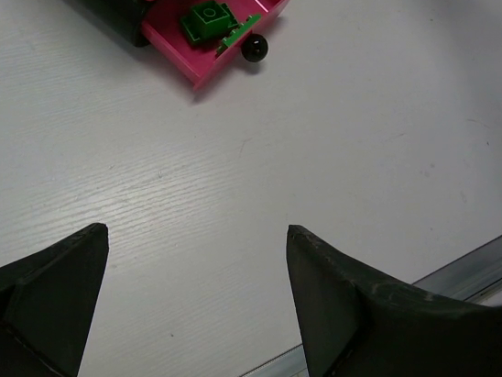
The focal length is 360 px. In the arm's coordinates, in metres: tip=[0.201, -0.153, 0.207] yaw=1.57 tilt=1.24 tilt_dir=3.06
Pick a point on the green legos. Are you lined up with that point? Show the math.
Green legos: at (209, 20)
Going straight down, the gripper lands at: (155, 281)
Offset right in the picture ≈ 0.039 m
Offset up in the picture ≈ 0.269 m
Picture right, in the arm's axes = (cos(yaw), sin(yaw)) = (cos(1.57), sin(1.57)) = (0.001, 1.000)
Picture up, in the arm's axes = (-sin(yaw), cos(yaw)) = (-1.000, 0.001)
Move = offset right × picture right + offset up × picture up = 0.039 × (0.001, 1.000) + 0.269 × (-1.000, 0.001) = (-0.269, 0.039) m
New position = tip + move = (0.201, -0.153) + (-0.269, 0.039) = (-0.068, -0.114) m
Distance to move = √((-0.269)² + 0.039²) = 0.272 m
Lined up (within 0.02 m)? 0.272 ≥ 0.02, so no
